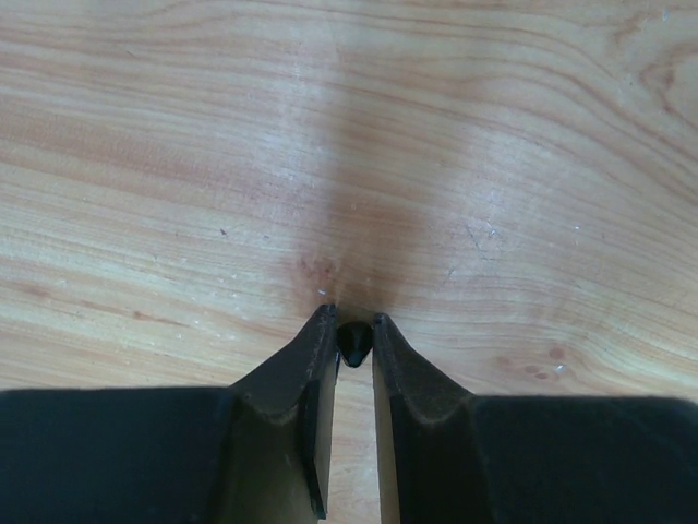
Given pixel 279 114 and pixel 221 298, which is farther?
pixel 221 298

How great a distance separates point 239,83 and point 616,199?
0.114 m

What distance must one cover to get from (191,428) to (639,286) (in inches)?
5.92

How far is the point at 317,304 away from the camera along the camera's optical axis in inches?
5.91

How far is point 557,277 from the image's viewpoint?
0.457 ft

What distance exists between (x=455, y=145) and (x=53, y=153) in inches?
4.78

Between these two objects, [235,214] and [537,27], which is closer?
[537,27]

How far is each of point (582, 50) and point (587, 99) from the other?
12 mm

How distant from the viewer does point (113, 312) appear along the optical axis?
0.158 metres

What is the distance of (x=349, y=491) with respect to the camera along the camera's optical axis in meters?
0.201

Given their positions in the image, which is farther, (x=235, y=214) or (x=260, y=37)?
(x=235, y=214)

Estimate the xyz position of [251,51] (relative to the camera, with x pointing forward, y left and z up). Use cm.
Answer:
(11.2, 2.8, 5.7)

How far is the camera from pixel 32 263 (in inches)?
5.88

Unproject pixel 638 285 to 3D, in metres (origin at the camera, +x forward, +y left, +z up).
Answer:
(0.139, -0.093, -0.006)

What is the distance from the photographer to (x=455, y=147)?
4.78 inches

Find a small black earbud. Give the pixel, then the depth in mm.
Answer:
[354,342], 149 mm

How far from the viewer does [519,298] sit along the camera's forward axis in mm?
144

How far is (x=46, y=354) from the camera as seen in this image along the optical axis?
6.70 inches
